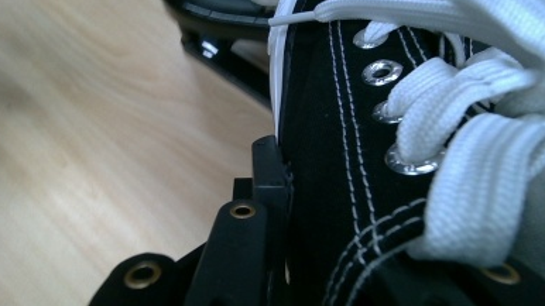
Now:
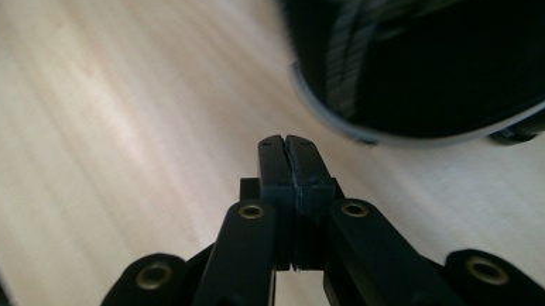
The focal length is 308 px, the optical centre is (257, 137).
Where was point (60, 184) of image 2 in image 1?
[83, 289]
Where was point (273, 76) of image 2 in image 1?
[231, 173]
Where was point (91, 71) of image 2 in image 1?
[95, 194]
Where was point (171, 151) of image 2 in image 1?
[169, 242]
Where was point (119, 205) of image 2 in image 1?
hidden
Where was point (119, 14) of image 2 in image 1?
[110, 148]
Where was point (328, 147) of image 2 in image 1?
hidden
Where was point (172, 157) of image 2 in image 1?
[171, 246]
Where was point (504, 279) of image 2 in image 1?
on the gripper
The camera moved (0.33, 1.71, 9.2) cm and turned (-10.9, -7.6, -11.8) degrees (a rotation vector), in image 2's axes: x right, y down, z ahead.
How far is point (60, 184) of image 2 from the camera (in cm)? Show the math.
In image 1: (83, 289)
Lens distortion: small
Corrected for the turn = (83, 289) rotated by (10.9, 7.6, 11.8) degrees = (124, 186)
Shift in x = 124 - 60 = 64 px
Pixels from centre = 124 - 257 = -133 px
Depth = (focal length × move right - pixels from centre × move ahead) / shift = (308 × 0.33 - (-133) × 9.2) / 64 = (101.64 - (-1223.6)) / 64 = 1325.24 / 64 = 20.7 cm
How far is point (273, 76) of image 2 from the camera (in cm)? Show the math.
In image 1: (231, 173)
Lens distortion: small
Corrected for the turn = (231, 173) rotated by (10.9, 7.6, 11.8) degrees = (271, 113)
Shift in y = 113 - 76 = 37 px
Pixels from centre = 113 - 137 = -24 px
Depth = (focal length × move down - pixels from centre × move ahead) / shift = (308 × 1.71 - (-24) × 9.2) / 37 = (526.68 - (-220.8)) / 37 = 747.48 / 37 = 20.2 cm
